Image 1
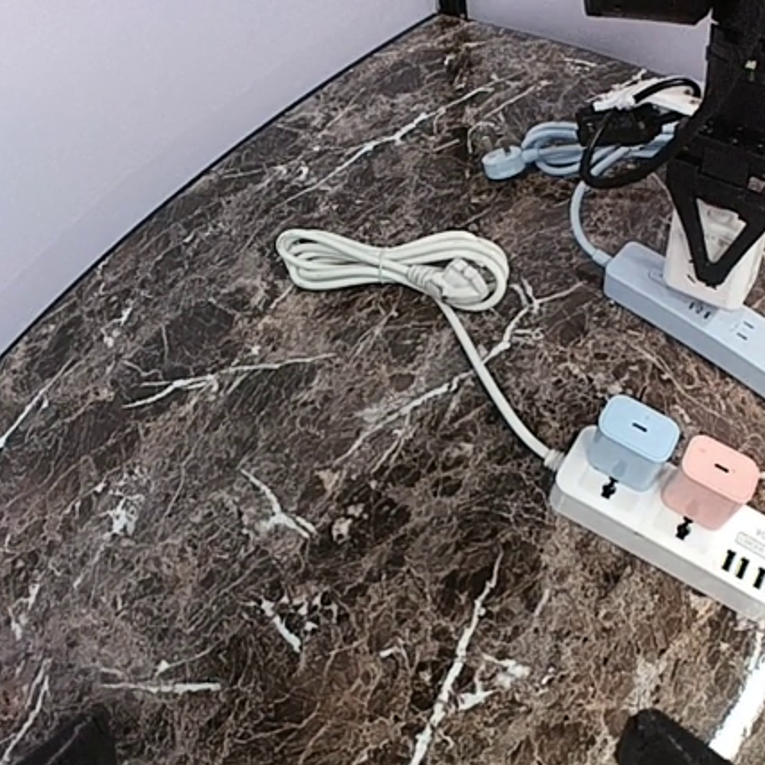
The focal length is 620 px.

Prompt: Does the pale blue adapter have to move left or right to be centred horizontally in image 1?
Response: left

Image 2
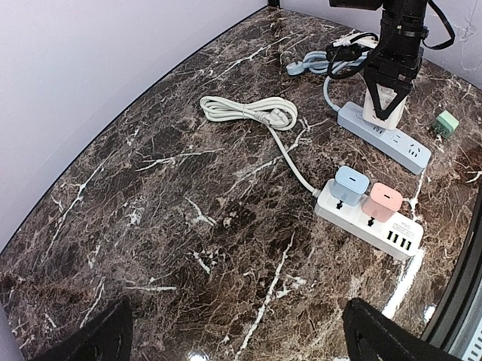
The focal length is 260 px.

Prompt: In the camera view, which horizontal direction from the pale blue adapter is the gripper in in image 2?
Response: left

